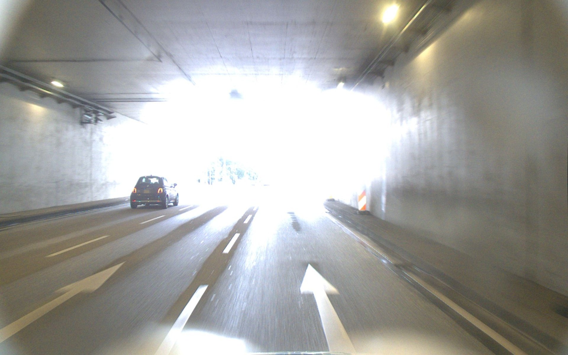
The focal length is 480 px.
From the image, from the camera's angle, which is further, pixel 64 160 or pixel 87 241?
pixel 64 160

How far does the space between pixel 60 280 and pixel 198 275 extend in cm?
202

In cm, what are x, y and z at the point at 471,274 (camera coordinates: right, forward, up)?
(255, 666, -133)

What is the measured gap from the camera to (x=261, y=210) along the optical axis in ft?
66.7

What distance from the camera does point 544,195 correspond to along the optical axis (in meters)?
6.17

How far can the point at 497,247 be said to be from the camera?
24.4ft

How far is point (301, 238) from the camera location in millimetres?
11504

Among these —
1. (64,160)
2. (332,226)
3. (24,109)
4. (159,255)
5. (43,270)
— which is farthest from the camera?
(64,160)

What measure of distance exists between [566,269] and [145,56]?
1291cm

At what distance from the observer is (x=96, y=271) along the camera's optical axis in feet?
25.1

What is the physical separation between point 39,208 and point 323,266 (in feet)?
47.9

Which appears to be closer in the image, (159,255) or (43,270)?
(43,270)

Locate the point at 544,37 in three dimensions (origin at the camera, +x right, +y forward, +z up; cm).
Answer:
(326, 609, 167)

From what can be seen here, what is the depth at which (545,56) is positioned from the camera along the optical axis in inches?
240

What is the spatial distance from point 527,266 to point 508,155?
1577 millimetres

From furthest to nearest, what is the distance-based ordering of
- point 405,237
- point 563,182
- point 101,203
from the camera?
point 101,203, point 405,237, point 563,182

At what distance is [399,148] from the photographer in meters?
13.4

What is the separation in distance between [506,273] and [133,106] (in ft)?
73.4

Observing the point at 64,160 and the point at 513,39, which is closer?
the point at 513,39

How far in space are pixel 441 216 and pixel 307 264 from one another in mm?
3378

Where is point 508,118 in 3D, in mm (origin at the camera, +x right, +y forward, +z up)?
(3255, 7063, 792)

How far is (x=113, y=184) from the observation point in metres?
27.0

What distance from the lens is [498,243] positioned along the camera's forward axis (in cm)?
739
